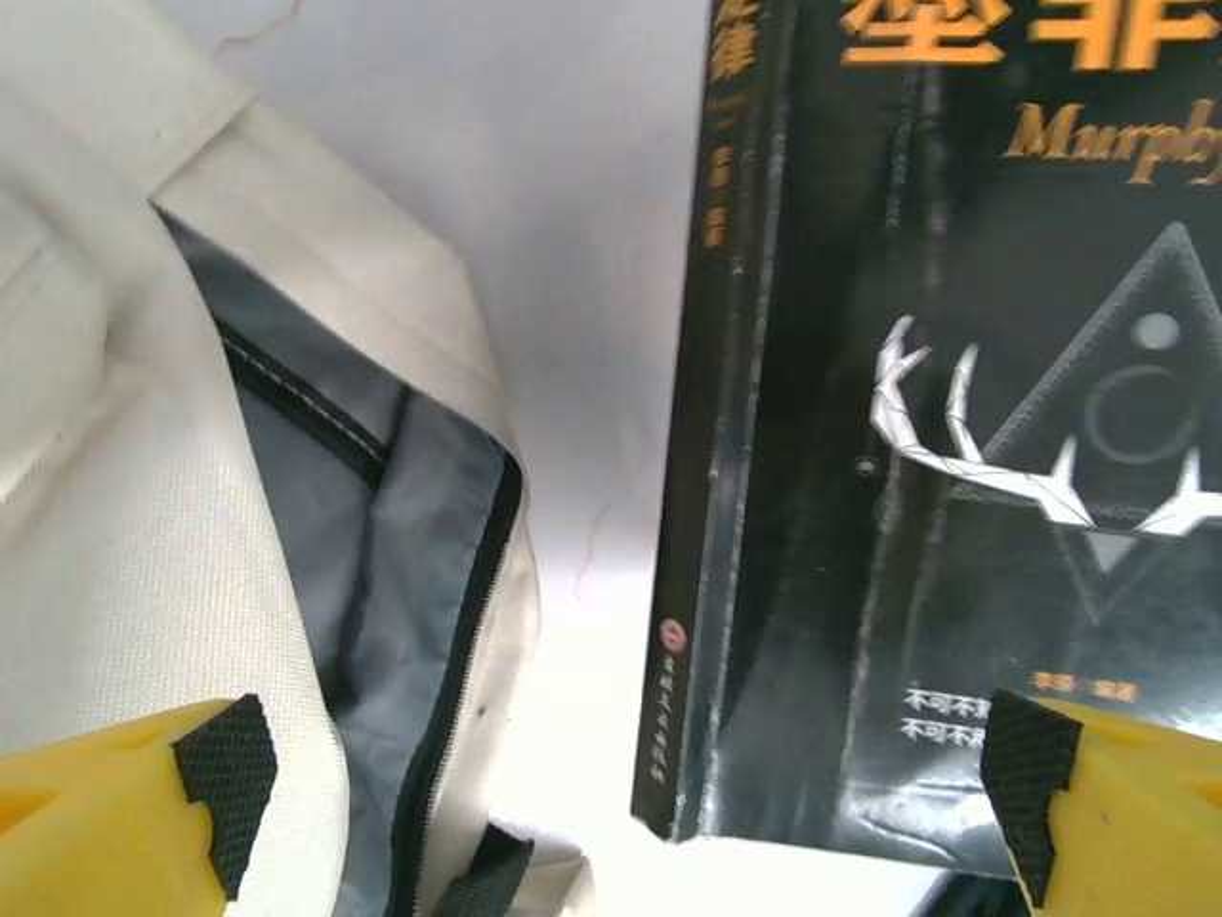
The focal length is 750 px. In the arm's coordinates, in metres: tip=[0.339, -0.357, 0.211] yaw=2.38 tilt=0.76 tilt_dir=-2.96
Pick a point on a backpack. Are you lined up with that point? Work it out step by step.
Backpack: at (350, 507)
Where the gripper would land if it went straight down: (369, 622)
Offset right in the image: about -0.005 m
Offset up in the image: about 0.038 m
Image right, in the arm's axes = (cos(yaw), sin(yaw)) = (cos(2.38), sin(2.38)) = (-0.724, 0.690)
Image up, in the arm's axes = (-sin(yaw), cos(yaw)) = (-0.690, -0.724)
Move = offset right * image right + offset up * image up = -0.005 * (-0.724, 0.690) + 0.038 * (-0.690, -0.724) = (-0.023, -0.031) m
Goal = tip + move = (0.339, -0.357) + (-0.023, -0.031) = (0.316, -0.388) m
Length of the move = sqrt((-0.023)^2 + (-0.031)^2) = 0.039 m
Lined up (within 0.02 m)? 0.039 >= 0.02, so no
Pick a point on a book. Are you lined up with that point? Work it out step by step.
Book: at (944, 467)
Where the gripper would land if it went straight down: (369, 622)
Offset right in the image: about 0.069 m
Offset up in the image: about 0.037 m
Image right, in the arm's axes = (cos(yaw), sin(yaw)) = (cos(2.38), sin(2.38)) = (-0.724, 0.690)
Image up, in the arm's axes = (-sin(yaw), cos(yaw)) = (-0.690, -0.724)
Move = offset right * image right + offset up * image up = 0.069 * (-0.724, 0.690) + 0.037 * (-0.690, -0.724) = (-0.075, 0.021) m
Goal = tip + move = (0.339, -0.357) + (-0.075, 0.021) = (0.264, -0.336) m
Length of the move = sqrt((-0.075)^2 + 0.021^2) = 0.078 m
Lined up (within 0.02 m)? 0.078 >= 0.02, so no
